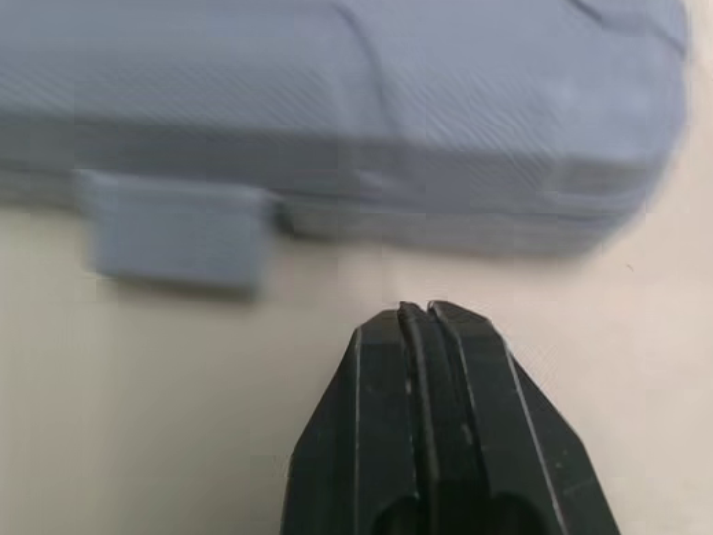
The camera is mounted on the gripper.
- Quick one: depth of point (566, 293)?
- 10.4 cm or so.
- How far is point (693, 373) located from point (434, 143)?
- ~7.1 cm
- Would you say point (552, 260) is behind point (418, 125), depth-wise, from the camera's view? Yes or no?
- yes
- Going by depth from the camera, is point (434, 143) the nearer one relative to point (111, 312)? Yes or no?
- yes
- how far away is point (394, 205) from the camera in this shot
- Approximately 9.4 cm.
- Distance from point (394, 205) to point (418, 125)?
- ~1.8 cm
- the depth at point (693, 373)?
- About 10.1 cm.
